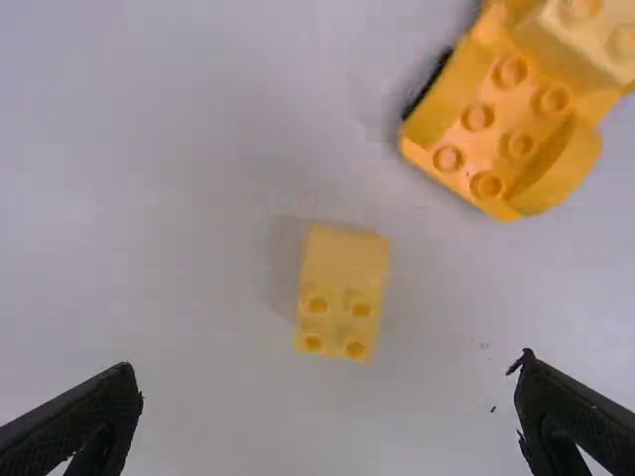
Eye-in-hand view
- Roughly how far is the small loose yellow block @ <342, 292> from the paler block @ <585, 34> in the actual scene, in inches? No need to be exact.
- roughly 4 inches
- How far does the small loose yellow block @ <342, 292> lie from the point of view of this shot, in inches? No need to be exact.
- roughly 6 inches
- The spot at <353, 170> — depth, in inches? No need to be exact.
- roughly 6 inches
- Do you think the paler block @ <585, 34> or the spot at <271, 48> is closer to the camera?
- the paler block @ <585, 34>
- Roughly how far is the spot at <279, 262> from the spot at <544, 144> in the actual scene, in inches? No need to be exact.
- roughly 4 inches
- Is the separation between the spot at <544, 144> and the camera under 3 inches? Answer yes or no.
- no
